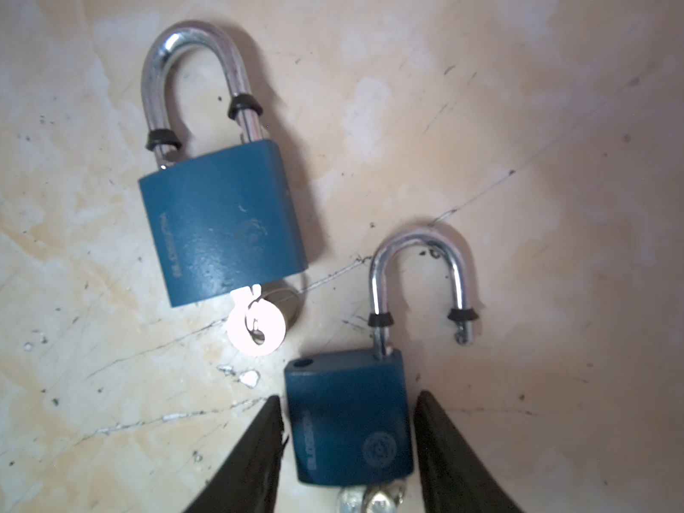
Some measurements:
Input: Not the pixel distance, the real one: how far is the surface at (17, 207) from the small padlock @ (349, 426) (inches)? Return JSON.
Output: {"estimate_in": 5.5}
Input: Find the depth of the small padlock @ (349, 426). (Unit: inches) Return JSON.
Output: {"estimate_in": 3.4}
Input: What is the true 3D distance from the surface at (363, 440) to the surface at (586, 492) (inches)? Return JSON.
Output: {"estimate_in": 3.0}
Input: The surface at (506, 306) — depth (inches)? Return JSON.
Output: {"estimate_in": 3.7}
